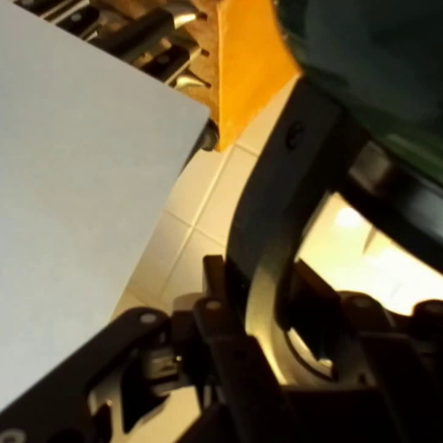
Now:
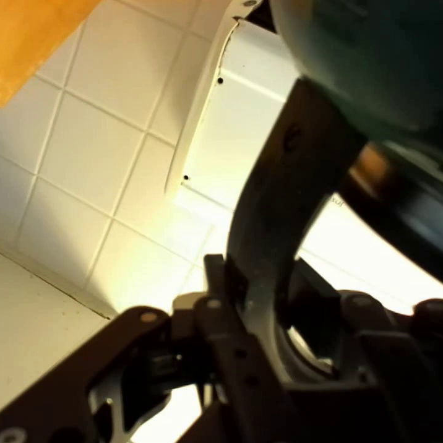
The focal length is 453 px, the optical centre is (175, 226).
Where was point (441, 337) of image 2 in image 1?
on the gripper
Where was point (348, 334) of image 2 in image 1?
on the gripper
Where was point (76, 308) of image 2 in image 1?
hidden
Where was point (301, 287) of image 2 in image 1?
on the gripper
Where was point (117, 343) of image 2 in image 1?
on the gripper
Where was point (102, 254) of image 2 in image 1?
hidden
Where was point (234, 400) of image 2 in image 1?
on the gripper
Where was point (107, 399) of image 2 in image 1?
on the gripper
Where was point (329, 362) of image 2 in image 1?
on the gripper
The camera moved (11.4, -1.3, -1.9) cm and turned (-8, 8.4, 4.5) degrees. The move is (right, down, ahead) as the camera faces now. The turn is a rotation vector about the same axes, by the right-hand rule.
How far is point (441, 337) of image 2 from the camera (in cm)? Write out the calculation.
In image 1: it moves with the camera, so can't triangulate
Depth by eye ≈ 11.1 cm
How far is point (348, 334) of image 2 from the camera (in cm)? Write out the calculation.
In image 1: it moves with the camera, so can't triangulate
Depth by eye ≈ 10.6 cm
